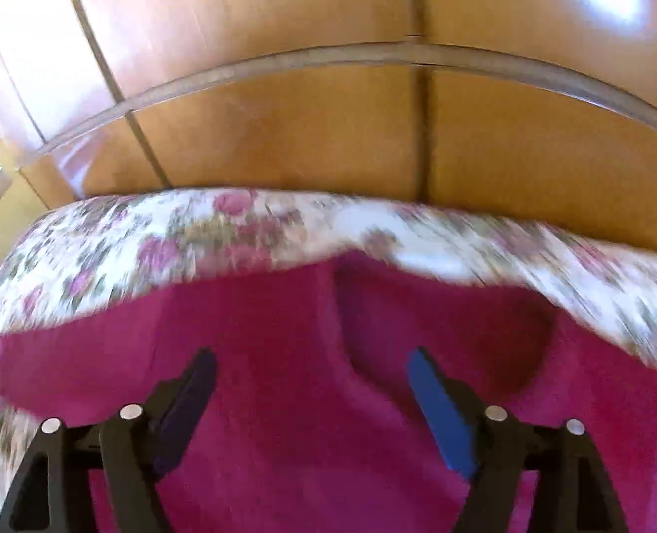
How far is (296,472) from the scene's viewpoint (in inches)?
5.18

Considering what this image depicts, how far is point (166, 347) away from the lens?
198 millimetres

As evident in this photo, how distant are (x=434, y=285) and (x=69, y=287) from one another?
41.2cm

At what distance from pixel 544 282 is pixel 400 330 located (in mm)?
126

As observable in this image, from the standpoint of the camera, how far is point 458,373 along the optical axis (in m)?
0.152

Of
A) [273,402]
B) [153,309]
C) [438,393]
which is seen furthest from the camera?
[153,309]

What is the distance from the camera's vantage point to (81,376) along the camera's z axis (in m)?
0.193

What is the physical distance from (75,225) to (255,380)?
18.34 inches

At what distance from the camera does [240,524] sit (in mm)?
115

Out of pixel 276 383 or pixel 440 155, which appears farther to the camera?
pixel 440 155

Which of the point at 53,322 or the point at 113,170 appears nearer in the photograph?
the point at 53,322

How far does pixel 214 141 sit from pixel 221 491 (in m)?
0.378

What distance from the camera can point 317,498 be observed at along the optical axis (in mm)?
123

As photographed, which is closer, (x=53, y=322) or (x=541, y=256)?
(x=541, y=256)

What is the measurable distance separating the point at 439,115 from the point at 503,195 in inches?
4.36

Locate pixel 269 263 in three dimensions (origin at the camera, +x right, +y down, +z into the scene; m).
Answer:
(-0.048, -0.003, 0.248)

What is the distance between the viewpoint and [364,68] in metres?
0.236

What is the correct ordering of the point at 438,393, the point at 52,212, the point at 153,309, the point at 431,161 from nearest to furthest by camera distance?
the point at 438,393
the point at 153,309
the point at 431,161
the point at 52,212

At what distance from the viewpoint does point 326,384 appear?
166 mm

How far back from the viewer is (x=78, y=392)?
18.2 centimetres

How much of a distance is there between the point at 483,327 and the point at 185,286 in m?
0.220

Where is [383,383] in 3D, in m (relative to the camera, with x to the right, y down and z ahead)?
(0.031, 0.065, 0.160)

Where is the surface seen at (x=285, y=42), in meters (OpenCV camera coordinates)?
(-0.037, -0.214, 0.232)
